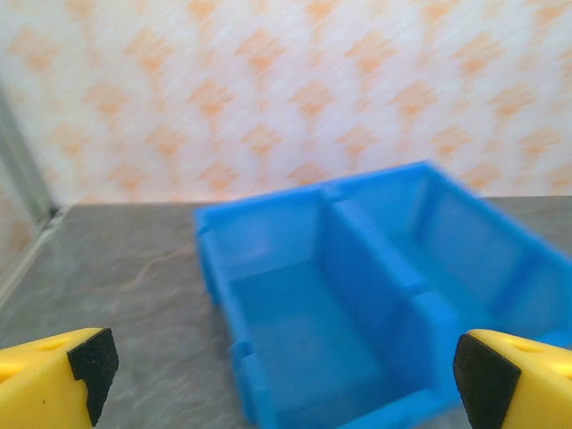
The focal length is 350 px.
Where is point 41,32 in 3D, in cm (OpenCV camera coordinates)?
(-29.8, -22.7, 43.2)

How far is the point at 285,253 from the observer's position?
439mm

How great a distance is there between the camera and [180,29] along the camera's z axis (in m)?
0.434

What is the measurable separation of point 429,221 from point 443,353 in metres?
0.237

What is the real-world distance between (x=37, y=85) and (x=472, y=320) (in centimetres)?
62.3

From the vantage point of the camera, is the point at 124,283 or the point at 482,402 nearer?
the point at 482,402

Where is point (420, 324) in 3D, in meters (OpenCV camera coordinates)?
(0.108, 0.085, 0.273)

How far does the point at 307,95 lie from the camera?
48.8 centimetres

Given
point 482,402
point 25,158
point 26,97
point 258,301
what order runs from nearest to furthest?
point 482,402 < point 258,301 < point 26,97 < point 25,158

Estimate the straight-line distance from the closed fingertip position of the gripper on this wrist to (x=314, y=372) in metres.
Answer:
0.278

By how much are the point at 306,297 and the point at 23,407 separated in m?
0.366

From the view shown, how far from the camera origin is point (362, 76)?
0.475 meters

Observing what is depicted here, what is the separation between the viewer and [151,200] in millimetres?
583

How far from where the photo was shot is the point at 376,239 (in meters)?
0.332

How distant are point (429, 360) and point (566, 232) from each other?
41.1 cm

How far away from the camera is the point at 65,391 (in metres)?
0.073

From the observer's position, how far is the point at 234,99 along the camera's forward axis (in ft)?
1.605

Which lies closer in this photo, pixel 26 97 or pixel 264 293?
pixel 264 293

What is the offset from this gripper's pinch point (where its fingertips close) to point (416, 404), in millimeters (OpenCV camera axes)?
(103, 110, 174)

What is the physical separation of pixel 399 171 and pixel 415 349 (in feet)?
0.727

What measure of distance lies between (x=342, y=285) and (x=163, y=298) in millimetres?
211

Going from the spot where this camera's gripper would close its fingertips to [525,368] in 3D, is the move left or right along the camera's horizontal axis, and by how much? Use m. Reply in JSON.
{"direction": "right", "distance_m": 0.047}

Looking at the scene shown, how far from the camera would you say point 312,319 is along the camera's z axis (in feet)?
1.282

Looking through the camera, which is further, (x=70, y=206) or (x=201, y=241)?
(x=70, y=206)

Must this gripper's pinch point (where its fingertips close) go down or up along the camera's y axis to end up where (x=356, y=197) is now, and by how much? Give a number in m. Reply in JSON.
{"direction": "up", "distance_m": 0.057}

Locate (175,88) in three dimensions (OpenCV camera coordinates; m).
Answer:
(-0.145, -0.173, 0.478)

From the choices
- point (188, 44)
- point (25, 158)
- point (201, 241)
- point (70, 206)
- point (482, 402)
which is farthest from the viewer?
point (70, 206)
